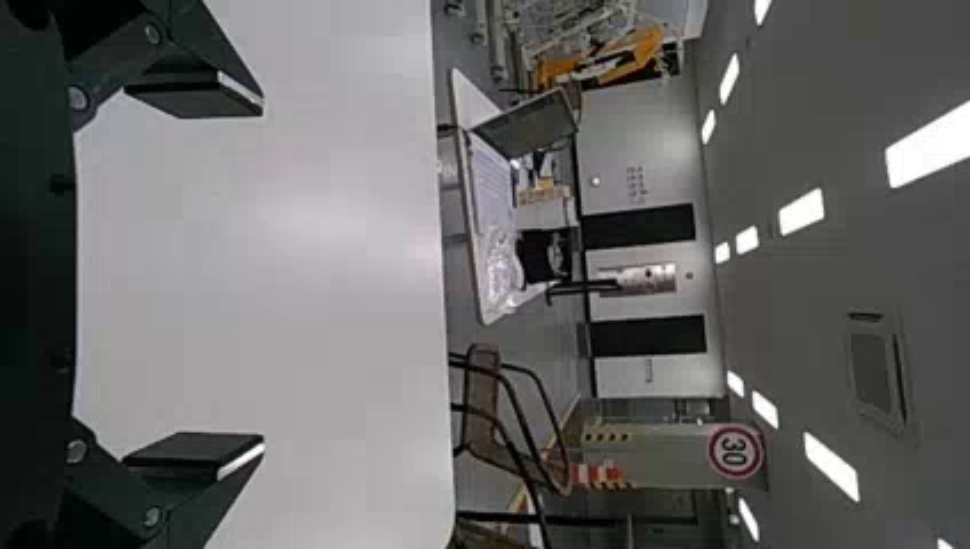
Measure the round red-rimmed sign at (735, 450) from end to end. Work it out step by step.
True size ≈ 47.6 cm
Endpoints: (735, 426), (735, 479)
Apparent size = 479 − 426 = 53 px
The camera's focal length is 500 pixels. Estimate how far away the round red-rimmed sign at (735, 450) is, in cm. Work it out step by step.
Distance = focal length × true size / apparent size = 500 × 47.6 / 53 = 449.1 cm
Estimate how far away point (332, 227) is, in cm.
44.2
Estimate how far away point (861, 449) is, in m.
3.963
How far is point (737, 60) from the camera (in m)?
6.783
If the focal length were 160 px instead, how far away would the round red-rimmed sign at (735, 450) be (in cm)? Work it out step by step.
Distance = focal length × true size / apparent size = 160 × 47.6 / 53 = 143.7 cm
